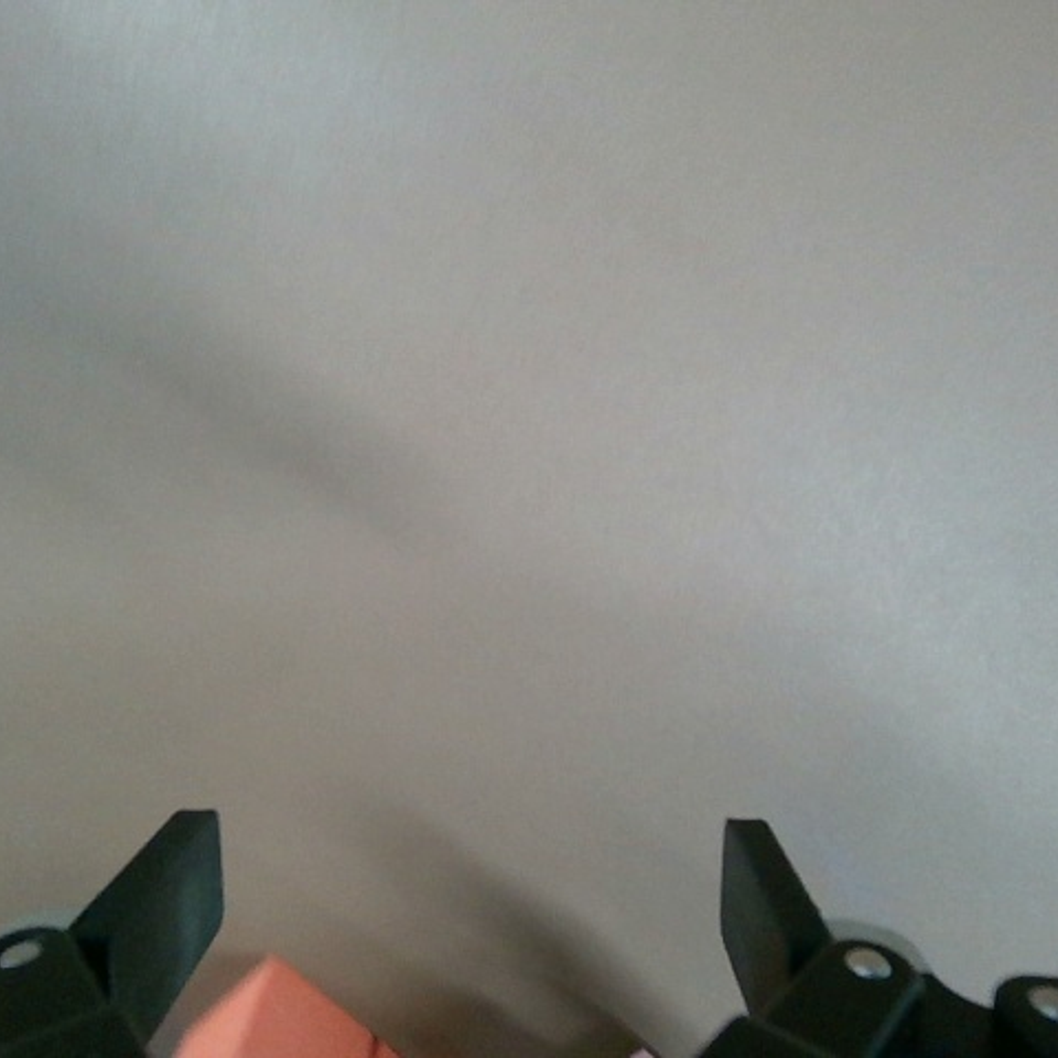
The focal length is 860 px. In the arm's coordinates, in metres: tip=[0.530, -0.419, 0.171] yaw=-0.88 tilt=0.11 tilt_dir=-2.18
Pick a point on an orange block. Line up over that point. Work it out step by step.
Orange block: at (272, 1015)
Going straight down, the gripper lands at: (487, 609)
Gap right in the image: about -0.093 m
Gap up in the image: about -0.161 m
Image right, in the arm's axes = (cos(yaw), sin(yaw)) = (cos(-0.88), sin(-0.88)) = (0.637, -0.771)
Image up, in the arm's axes = (-sin(yaw), cos(yaw)) = (0.771, 0.637)
Move = gap right * image right + gap up * image up = -0.093 * (0.637, -0.771) + (-0.161) * (0.771, 0.637) = (-0.183, -0.031) m
Target = tip + move = (0.530, -0.419) + (-0.183, -0.031) = (0.347, -0.450) m
Length of the move = sqrt((-0.183)^2 + (-0.031)^2) = 0.186 m
Lined up already (within 0.02 m)? 0.186 >= 0.02, so no
